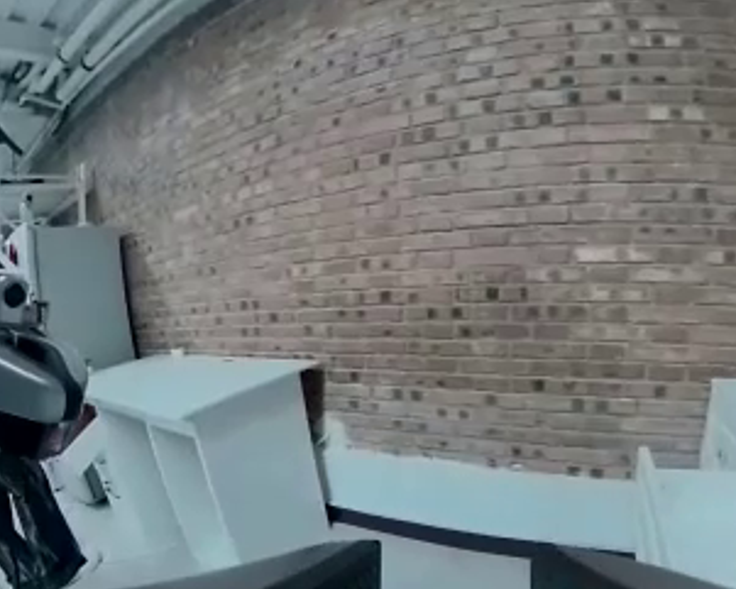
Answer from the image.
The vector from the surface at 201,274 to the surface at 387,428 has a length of 118.3 centimeters.
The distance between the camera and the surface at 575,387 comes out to 99.3 centimeters.
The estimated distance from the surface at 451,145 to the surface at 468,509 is 128.0 centimeters.
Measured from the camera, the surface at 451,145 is 116.2 centimeters away.
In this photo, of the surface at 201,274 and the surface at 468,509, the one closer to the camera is the surface at 468,509.
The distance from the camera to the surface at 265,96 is 155.8 centimeters.
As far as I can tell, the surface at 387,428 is 136.2 centimeters from the camera.
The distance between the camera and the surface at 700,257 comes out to 78.8 centimeters.
